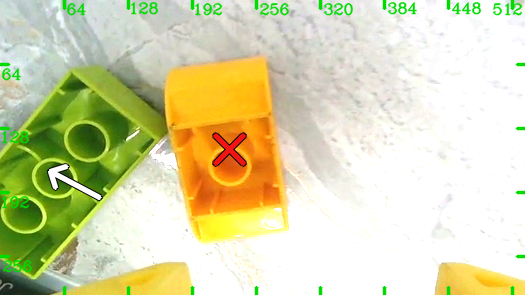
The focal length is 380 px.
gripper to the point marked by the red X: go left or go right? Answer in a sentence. With respect to the fingers, the point marked by the red X is located on the left.
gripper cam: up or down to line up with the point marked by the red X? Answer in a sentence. To point straight at the point marked by the red X, the robot's hand shifts in its camera picture up.
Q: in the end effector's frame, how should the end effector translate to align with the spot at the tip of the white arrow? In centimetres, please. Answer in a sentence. Aligning the claw with the spot at the tip of the white arrow in the gripper's frame takes 8.3 centimeters to the left and 1.2 centimeters up.
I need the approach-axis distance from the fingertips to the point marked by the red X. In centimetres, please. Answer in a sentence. The axial distance from the jaws to the point marked by the red X is 3.7 centimeters.
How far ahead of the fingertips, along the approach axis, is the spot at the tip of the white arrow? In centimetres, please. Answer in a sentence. Counting only the direction the gripper points, the spot at the tip of the white arrow is ahead of the jaw tips by 3.3 centimeters.
